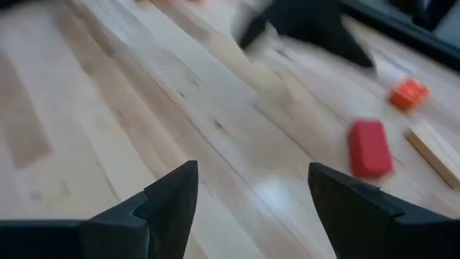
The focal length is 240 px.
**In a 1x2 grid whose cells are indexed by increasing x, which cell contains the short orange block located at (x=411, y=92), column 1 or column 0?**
column 1

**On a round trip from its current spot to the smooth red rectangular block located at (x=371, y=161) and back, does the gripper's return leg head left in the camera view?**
yes

